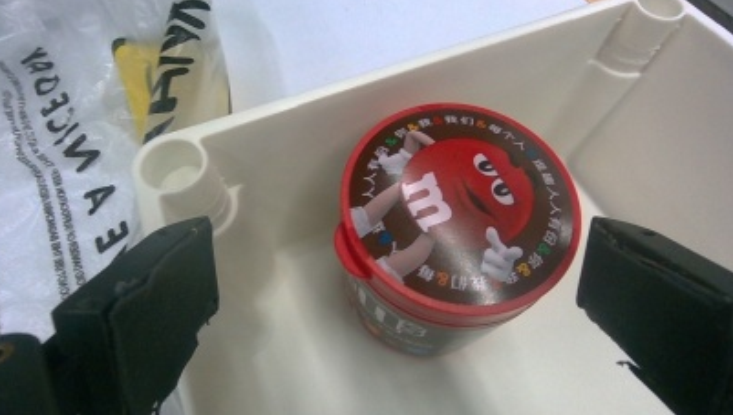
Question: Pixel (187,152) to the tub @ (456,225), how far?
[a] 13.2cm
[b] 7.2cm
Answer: [b]

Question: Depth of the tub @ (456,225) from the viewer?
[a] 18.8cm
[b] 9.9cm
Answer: [b]

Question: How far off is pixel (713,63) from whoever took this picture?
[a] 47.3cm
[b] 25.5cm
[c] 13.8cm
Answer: [c]

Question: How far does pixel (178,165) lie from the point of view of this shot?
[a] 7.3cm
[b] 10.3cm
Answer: [b]

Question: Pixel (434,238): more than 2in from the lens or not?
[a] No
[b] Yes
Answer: [b]

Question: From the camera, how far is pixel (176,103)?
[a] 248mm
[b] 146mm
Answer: [b]

